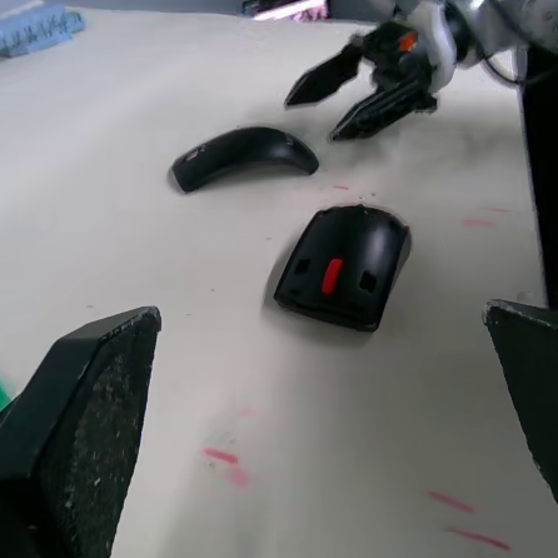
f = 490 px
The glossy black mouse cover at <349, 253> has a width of 0.057 metres.
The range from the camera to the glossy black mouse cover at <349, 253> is 0.262 metres.
